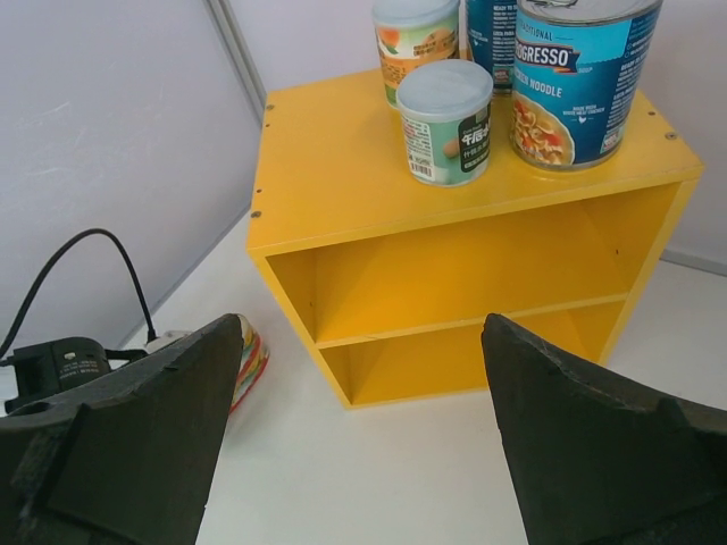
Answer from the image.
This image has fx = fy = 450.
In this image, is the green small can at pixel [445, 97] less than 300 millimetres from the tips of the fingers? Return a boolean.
True
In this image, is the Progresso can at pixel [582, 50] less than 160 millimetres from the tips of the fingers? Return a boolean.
False
